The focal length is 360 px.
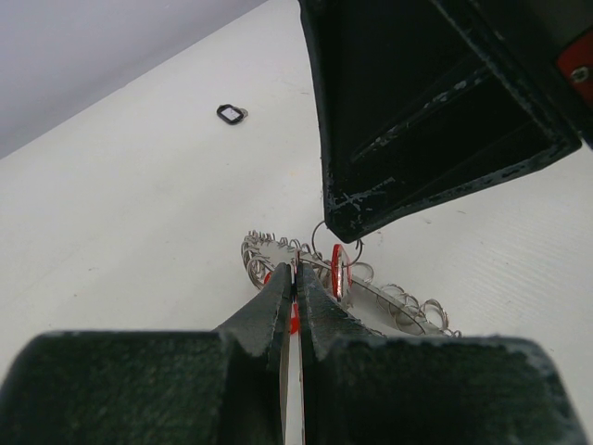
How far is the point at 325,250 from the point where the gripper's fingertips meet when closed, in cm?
16.0

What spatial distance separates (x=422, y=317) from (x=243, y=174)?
0.749 feet

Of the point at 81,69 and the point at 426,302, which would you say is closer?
the point at 426,302

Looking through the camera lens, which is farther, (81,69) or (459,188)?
(81,69)

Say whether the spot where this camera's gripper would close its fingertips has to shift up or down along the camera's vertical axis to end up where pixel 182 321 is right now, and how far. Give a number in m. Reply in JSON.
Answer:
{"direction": "down", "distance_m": 0.057}

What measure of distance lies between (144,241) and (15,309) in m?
0.124

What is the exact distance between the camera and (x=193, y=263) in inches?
12.65

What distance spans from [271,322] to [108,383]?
5.6cm

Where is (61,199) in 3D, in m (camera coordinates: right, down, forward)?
(-0.267, -0.030, 0.408)

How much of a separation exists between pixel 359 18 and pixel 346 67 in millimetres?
12

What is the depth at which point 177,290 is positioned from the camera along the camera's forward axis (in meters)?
0.306

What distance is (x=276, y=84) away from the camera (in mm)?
492

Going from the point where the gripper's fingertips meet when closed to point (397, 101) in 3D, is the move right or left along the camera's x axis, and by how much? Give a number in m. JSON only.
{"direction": "right", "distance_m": 0.026}

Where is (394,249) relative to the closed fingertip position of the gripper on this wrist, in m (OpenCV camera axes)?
(0.080, 0.001, 0.148)

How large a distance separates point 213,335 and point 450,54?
78 mm

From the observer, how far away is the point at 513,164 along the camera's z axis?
8.2cm

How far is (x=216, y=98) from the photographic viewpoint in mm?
494

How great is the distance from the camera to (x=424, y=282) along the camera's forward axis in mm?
275

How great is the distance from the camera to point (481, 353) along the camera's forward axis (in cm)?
3.3

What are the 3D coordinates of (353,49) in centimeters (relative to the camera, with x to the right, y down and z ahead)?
(1.4, -4.4, 8.9)

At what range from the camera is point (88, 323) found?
0.983ft

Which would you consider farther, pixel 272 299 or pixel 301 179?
pixel 301 179

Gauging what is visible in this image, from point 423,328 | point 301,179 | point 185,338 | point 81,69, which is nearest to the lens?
point 185,338

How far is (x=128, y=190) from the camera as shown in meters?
0.400

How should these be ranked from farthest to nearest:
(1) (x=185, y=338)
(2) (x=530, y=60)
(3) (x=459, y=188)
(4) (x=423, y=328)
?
(4) (x=423, y=328)
(3) (x=459, y=188)
(2) (x=530, y=60)
(1) (x=185, y=338)

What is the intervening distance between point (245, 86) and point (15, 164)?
0.319 metres

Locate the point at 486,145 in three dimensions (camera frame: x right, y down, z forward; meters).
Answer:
(0.046, -0.020, 0.087)
